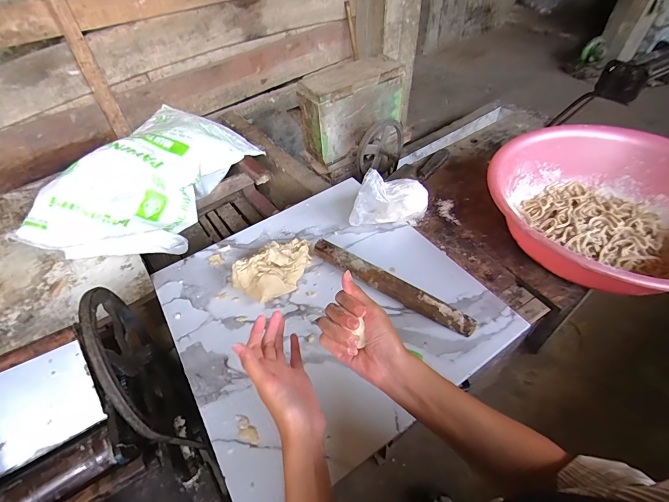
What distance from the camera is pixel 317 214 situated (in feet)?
2.495

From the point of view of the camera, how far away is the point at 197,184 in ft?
3.497

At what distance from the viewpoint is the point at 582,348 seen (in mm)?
1530

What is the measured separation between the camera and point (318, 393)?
1.626 feet

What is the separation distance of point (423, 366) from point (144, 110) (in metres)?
1.546

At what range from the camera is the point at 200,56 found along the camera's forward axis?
4.749 feet

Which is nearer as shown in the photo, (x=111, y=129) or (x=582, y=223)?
(x=582, y=223)

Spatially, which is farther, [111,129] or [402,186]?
[111,129]

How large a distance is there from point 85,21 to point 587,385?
7.300 feet

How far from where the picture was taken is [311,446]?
1.044 ft

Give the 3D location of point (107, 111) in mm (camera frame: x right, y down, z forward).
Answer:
(-884, -542, 1319)

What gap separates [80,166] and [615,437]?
6.638 ft

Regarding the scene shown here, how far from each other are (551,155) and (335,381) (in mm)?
654

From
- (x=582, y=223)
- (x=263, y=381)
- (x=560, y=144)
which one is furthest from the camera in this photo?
(x=560, y=144)

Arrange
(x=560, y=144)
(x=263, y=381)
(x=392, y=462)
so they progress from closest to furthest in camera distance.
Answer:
(x=263, y=381) → (x=560, y=144) → (x=392, y=462)

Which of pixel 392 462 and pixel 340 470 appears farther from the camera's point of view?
pixel 392 462

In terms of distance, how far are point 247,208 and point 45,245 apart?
25.02 inches

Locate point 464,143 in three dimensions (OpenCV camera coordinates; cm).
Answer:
(34.8, -28.7, 90.6)

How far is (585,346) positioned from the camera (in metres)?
1.515

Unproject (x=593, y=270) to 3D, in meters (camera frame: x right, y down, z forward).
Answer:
(0.375, 0.029, 0.490)

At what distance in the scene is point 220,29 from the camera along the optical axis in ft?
4.712

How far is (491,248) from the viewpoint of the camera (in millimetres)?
664

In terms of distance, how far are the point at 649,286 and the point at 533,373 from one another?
1.072 metres
